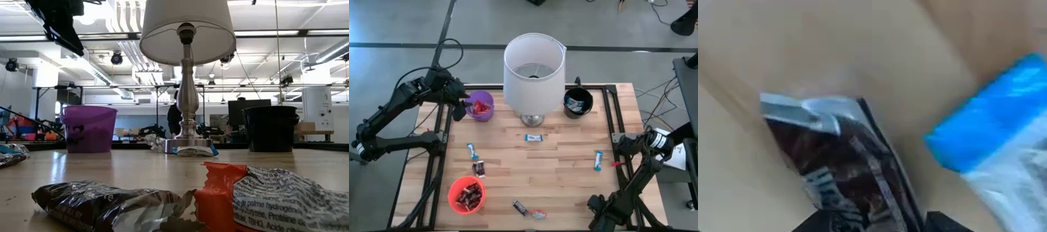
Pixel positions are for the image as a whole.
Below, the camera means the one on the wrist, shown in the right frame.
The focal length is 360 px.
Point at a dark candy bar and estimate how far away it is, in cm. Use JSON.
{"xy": [860, 199], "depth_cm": 10.1}
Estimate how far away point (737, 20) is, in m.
0.082
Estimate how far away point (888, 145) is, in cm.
9.8
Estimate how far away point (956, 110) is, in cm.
9.2
